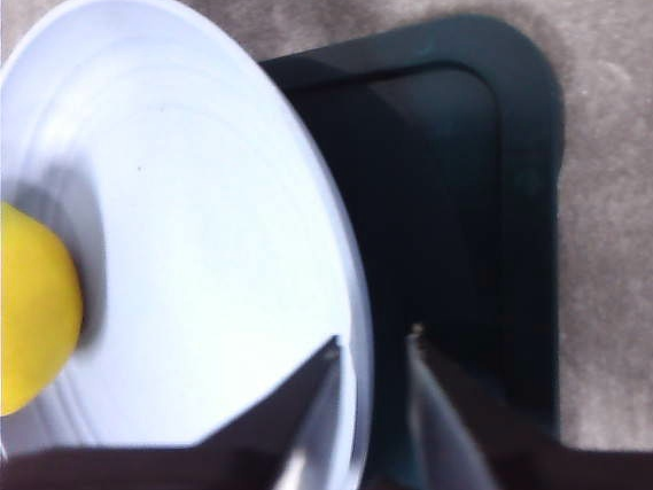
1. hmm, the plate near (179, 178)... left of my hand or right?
Left
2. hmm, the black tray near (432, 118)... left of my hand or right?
Right
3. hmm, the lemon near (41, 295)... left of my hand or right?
Left
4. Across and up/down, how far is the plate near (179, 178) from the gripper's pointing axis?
Left 6.6 cm, up 3.1 cm
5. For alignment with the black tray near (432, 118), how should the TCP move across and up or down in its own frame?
Right 1.4 cm, up 5.5 cm
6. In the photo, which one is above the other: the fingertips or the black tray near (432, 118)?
The black tray near (432, 118)
